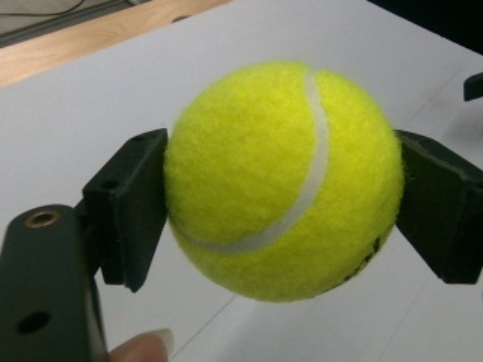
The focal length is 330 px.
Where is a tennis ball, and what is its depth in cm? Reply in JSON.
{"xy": [284, 168], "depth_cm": 7.7}
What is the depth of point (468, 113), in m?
0.374
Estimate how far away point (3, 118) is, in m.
0.291
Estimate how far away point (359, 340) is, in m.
0.211
